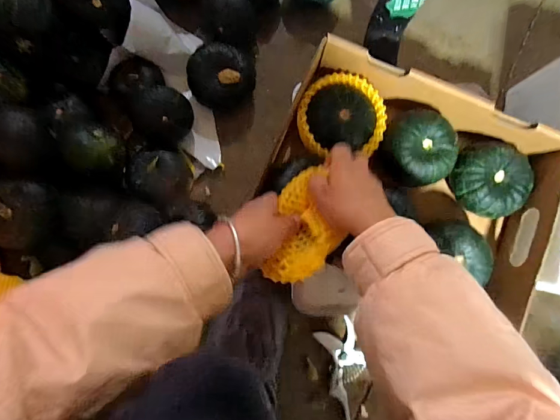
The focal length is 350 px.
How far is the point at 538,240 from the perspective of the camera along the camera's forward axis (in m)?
0.42

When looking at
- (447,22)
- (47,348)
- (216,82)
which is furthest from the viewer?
(447,22)

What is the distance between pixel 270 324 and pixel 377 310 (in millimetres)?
263

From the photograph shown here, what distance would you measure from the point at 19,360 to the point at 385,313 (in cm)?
24.5

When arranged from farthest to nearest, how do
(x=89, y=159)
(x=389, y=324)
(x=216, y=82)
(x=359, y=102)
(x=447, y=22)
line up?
(x=447, y=22) > (x=216, y=82) > (x=89, y=159) > (x=359, y=102) > (x=389, y=324)

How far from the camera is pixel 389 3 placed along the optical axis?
0.45m

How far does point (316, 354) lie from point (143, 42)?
548mm

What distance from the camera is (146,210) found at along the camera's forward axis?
52.0 centimetres

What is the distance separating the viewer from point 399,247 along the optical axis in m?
0.30

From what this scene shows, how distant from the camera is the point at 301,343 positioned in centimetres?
57.5

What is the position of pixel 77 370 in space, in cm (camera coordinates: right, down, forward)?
(-12.5, 9.9, 22.5)

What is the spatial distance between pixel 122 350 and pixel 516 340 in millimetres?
275

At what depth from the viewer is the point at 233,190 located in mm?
584

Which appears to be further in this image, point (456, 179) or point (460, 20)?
point (460, 20)

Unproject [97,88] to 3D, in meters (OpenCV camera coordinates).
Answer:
(-0.294, -0.197, 0.552)

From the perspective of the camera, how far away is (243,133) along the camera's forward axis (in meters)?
0.59

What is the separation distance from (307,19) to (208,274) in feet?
1.66

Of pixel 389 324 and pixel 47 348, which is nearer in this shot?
pixel 47 348

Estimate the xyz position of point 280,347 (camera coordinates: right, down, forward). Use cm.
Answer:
(0.1, 20.4, 53.6)

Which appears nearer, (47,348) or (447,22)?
(47,348)

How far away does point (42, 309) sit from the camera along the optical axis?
24.1 cm

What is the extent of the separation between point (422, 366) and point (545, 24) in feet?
2.26

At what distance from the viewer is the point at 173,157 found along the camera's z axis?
0.53m
